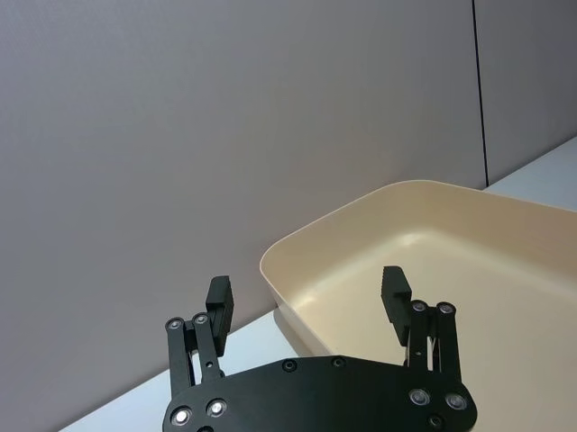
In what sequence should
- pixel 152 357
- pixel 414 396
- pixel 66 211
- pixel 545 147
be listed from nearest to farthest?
pixel 414 396
pixel 66 211
pixel 152 357
pixel 545 147

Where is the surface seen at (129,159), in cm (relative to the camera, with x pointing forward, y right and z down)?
(30.3, -13.6, -5.0)

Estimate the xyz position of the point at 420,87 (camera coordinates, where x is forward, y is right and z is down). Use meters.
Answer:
(0.441, 0.166, -0.163)

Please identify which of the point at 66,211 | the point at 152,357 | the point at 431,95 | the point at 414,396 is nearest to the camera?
the point at 414,396

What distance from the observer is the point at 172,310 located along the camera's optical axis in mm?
368

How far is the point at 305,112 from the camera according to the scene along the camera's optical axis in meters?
0.373

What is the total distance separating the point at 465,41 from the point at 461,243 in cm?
26.2

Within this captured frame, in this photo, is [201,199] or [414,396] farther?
[201,199]

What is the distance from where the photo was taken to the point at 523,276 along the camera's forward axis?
0.354 m

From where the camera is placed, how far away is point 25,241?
283 mm

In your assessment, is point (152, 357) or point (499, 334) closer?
point (499, 334)

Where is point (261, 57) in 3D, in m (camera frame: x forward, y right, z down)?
(0.331, -0.024, -0.151)

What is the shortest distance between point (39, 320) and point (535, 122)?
0.735 m

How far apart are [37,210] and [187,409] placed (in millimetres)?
255

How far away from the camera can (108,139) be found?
11.42 inches

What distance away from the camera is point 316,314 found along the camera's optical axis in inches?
14.64

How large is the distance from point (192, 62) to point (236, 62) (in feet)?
0.133

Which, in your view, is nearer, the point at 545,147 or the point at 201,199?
the point at 201,199

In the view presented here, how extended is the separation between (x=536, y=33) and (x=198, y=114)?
52.1cm

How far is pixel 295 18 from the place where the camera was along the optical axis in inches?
13.17

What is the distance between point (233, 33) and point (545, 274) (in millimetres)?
371

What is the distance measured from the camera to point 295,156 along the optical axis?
384mm

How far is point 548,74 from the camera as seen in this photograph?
56.3cm
